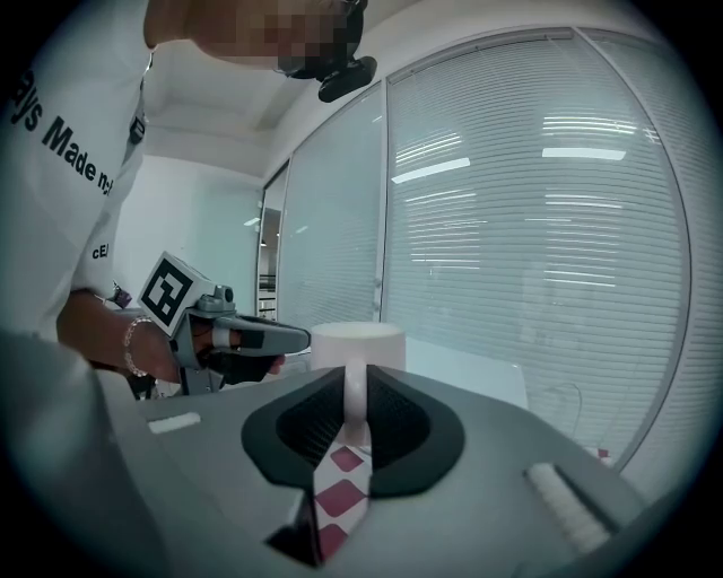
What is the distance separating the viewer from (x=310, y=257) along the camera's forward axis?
1.159m

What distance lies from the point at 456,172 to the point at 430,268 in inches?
14.58

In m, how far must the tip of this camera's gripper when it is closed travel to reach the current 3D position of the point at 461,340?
0.531

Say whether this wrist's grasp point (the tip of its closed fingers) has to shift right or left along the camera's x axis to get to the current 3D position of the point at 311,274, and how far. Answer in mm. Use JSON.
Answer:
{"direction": "left", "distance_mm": 350}

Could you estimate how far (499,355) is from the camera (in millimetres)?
410

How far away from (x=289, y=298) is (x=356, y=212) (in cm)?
95.7

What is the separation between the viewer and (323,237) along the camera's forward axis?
3.421 ft

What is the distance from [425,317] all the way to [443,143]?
0.691 m

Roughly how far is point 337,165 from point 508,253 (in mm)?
1079

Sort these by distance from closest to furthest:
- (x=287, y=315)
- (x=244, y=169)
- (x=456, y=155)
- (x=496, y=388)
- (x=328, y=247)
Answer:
1. (x=496, y=388)
2. (x=456, y=155)
3. (x=328, y=247)
4. (x=287, y=315)
5. (x=244, y=169)

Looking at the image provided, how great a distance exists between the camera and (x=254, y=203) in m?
2.267

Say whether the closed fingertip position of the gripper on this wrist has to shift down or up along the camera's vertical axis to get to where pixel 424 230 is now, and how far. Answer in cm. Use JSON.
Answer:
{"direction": "up", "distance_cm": 25.9}

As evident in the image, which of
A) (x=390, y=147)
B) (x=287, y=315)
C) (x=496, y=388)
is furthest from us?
(x=287, y=315)

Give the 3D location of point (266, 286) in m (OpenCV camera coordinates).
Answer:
(-1.537, -0.004, 2.488)

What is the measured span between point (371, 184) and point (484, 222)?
558 mm

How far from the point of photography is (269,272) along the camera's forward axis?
97.00 inches

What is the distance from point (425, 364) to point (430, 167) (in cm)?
74.5

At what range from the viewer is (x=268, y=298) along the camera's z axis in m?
2.527

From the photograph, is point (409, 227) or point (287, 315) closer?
point (409, 227)

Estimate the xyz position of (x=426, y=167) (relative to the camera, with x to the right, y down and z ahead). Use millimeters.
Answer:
(254, -477, 580)

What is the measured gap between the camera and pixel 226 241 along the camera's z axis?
204.7cm

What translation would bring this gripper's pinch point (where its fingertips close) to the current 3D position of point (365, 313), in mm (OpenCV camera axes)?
(18, 70, 668)

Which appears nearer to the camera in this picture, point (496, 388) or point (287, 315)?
point (496, 388)

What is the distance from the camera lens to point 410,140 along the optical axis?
619 mm

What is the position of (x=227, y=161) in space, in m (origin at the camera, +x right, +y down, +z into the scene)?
(-2.140, -1.969, 1.902)

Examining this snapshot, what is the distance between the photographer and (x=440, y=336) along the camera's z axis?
0.555 metres

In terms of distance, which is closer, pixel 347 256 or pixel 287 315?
pixel 347 256
